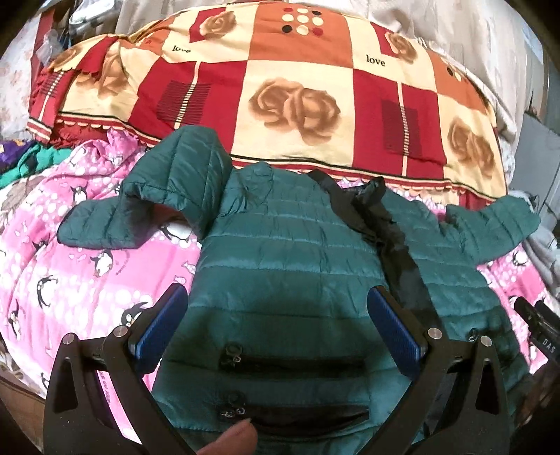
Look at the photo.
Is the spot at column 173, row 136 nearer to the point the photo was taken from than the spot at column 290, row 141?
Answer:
yes
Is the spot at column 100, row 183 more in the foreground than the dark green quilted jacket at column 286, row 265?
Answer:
no
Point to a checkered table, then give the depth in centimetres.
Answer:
I can't find the checkered table in this picture.
